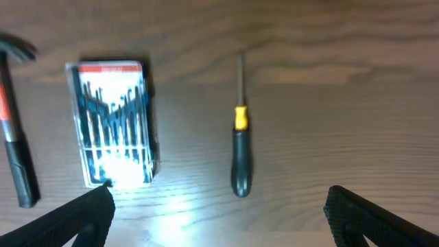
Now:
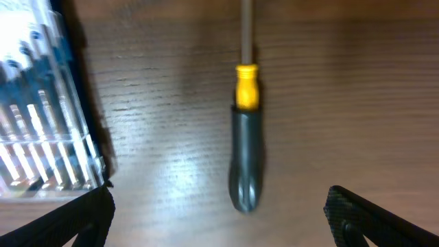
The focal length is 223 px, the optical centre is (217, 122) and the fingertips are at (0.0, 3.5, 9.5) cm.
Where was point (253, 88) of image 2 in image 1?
[244, 118]
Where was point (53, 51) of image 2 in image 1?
[138, 99]
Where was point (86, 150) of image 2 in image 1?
[144, 156]
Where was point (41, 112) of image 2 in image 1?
[124, 131]
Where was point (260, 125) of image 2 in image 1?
[249, 140]
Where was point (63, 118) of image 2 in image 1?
[135, 135]
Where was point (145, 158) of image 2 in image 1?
[178, 162]
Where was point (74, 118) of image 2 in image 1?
[141, 135]
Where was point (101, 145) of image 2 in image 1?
[154, 152]
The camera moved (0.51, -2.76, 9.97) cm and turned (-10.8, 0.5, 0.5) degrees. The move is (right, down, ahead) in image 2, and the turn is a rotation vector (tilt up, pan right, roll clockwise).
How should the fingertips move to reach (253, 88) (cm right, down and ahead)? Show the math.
In image 1: (244, 118)
Lens distortion: small, but the shift is too small to rely on once the turn is undone
Depth ≈ 12.3 cm
Right of the camera = (x − centre x) × depth / focal length = (253 − 217) × 12.3 / 223 = 2.0 cm
Down from the camera = (y − centre y) × depth / focal length = (88 − 122) × 12.3 / 223 = -1.9 cm
Offset = (right, down, depth) − fingertips = (2.0, -1.9, 12.3) − (0.0, 3.5, 9.5) = (2.0, -5.4, 2.8) cm
Between the fingers? no
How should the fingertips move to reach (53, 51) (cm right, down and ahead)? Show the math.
In image 1: (138, 99)
Lens distortion: small
Corrected for the turn = (138, 99) rotated by (10.8, -0.5, -0.5) degrees = (132, 56)
Parallax in x = 132 − 53 = 79 px
Pixels from centre = 132 − 217 = -85 px
Depth = (focal length × move right − pixels from centre × move ahead) / parallax = (223 × 0.51 − (-85) × 9.97) / 79 = (113.73 − (-847.45)) / 79 = 961.18 / 79 = 12.2 cm
Right of the camera = (x − centre x) × depth / focal length = (53 − 217) × 12.2 / 223 = -9.0 cm
Down from the camera = (y − centre y) × depth / focal length = (51 − 122) × 12.2 / 223 = -3.9 cm
Offset = (right, down, depth) − fingertips = (-9.0, -3.9, 12.2) − (0.0, 3.5, 9.5) = (-9.0, -7.4, 2.7) cm
Between the fingers? no
